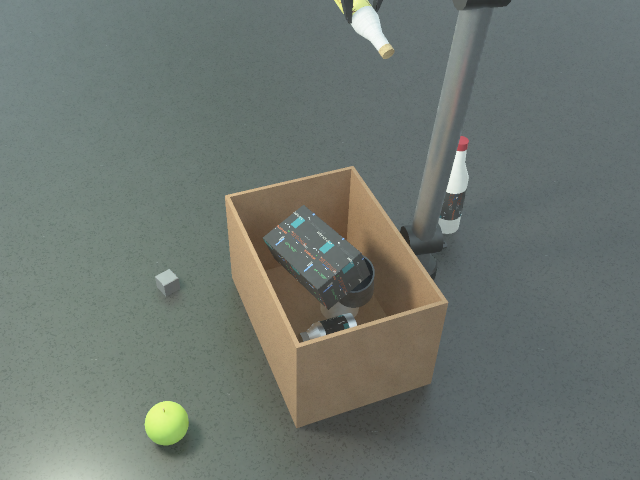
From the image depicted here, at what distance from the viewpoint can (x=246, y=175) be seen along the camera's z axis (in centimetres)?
174.2

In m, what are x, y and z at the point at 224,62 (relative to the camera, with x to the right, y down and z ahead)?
(-0.279, -0.519, 2.122)

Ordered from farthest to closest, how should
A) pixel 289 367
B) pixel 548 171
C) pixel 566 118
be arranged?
pixel 566 118 → pixel 548 171 → pixel 289 367

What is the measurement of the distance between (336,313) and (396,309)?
11.6cm

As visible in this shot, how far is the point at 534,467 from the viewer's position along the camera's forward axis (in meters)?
1.199

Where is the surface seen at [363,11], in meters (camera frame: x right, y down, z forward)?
(0.095, -0.498, 1.584)

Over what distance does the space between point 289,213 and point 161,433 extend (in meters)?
0.486

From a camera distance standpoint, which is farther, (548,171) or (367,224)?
(548,171)

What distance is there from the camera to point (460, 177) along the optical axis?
150.7 centimetres

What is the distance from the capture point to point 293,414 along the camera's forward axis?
123.7 cm

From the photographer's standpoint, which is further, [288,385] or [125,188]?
[125,188]

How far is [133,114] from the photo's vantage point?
75.51 inches

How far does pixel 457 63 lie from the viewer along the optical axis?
1104mm

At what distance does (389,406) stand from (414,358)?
10.7 centimetres

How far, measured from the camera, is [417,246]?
141.7cm

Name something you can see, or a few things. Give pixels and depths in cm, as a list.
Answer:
- box (317,256): 123.3 cm
- bottle (455,191): 152.4 cm

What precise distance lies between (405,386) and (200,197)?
2.233 ft

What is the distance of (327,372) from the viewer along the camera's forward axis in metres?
1.166
